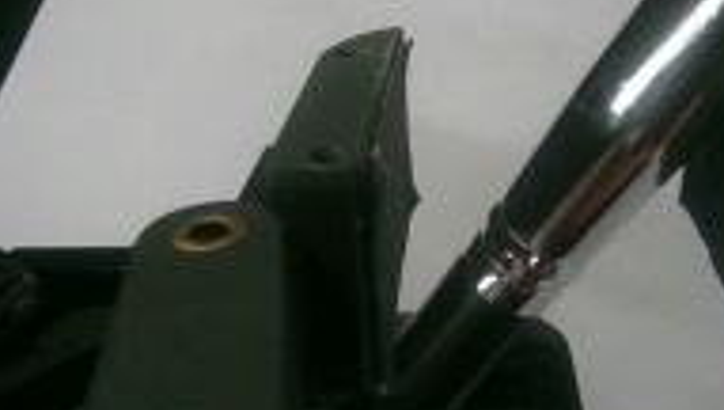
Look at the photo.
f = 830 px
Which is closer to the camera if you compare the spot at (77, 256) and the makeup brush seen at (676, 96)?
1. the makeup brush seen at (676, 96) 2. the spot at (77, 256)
1
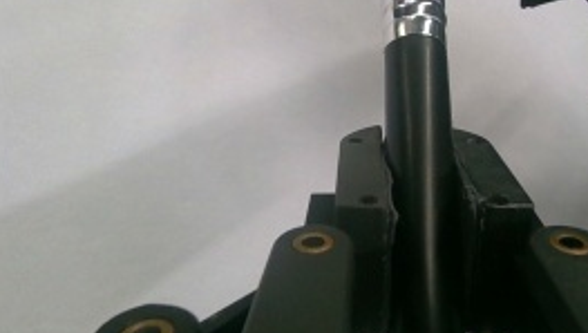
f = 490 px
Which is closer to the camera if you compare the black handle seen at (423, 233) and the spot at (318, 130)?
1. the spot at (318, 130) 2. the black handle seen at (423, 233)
2
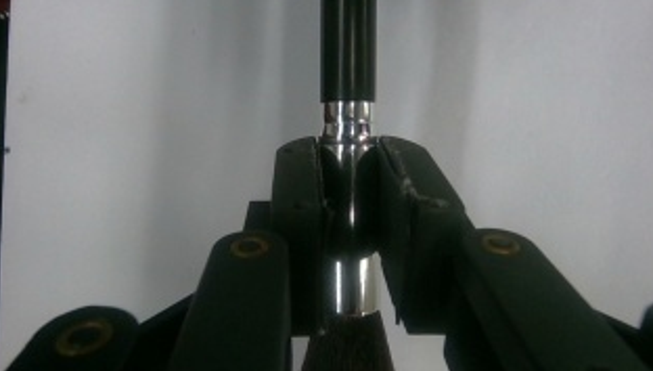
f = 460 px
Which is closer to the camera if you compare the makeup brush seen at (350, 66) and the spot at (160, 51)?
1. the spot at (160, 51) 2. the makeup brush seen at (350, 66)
2
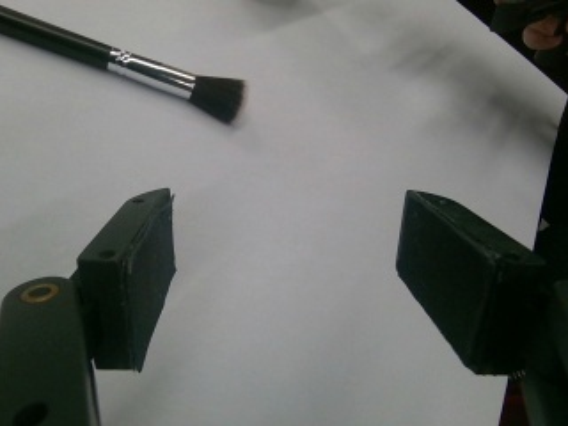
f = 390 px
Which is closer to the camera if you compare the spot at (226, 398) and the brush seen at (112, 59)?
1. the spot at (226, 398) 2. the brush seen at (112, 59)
1
